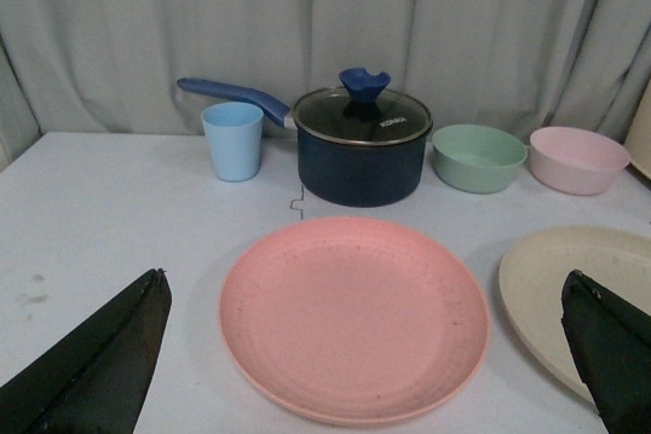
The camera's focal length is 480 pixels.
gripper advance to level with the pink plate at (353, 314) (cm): 23
